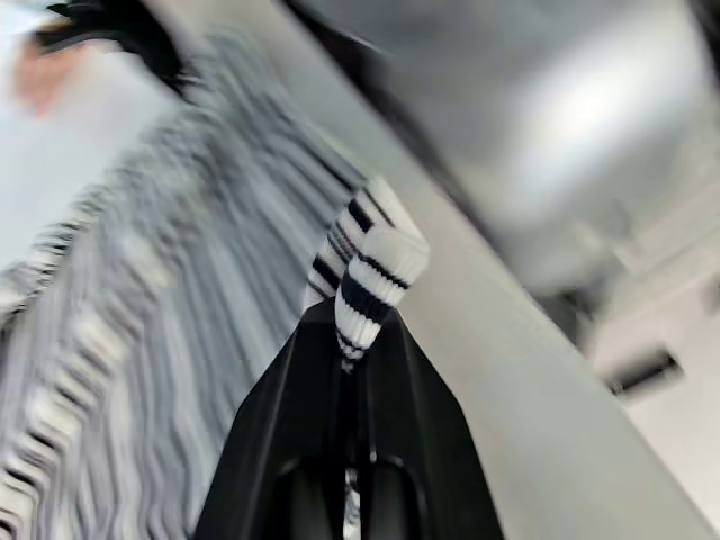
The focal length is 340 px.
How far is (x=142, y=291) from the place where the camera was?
18.3 cm

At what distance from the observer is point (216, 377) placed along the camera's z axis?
0.446ft

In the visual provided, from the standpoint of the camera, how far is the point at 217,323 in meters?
0.148

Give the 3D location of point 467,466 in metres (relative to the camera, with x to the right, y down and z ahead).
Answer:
(0.016, 0.028, 0.054)

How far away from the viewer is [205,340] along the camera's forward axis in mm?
148

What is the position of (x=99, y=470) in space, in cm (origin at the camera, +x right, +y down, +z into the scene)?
(-12.1, 8.3, 15.5)

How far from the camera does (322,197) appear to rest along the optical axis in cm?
13.1

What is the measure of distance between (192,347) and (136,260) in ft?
0.237

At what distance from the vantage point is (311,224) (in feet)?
0.432

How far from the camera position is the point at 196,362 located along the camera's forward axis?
0.146 metres

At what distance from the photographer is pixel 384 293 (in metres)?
0.067

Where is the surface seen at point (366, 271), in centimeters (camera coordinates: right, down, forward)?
(0.0, -0.3, 6.7)

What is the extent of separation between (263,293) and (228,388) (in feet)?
0.127

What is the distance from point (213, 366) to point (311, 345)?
9.4cm

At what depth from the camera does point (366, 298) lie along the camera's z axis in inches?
2.60

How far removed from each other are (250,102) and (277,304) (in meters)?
0.100
